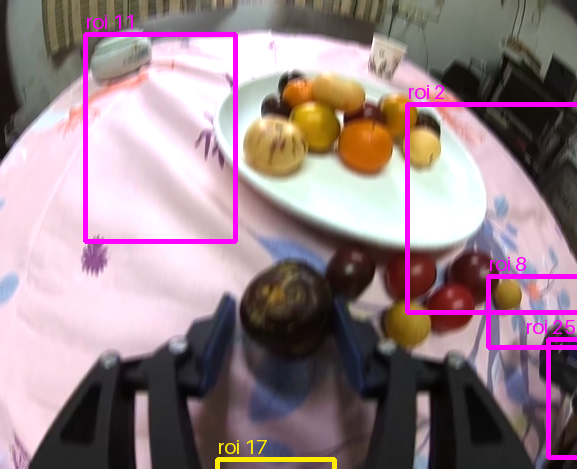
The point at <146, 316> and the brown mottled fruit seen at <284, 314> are 7.7 cm apart.
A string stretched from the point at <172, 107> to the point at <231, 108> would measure 9.7 cm.
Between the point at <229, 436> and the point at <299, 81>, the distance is 27.4 cm.
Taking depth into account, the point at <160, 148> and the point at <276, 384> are 20.0 cm apart.
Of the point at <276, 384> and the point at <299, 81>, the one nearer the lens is the point at <276, 384>.
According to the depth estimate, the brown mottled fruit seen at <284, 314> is 10.1 cm from the camera.
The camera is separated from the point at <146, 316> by 11.1 cm.
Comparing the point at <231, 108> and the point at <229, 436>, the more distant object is the point at <231, 108>.
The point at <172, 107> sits 22.5 cm from the camera.
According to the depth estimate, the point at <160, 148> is 18.4 cm from the camera.
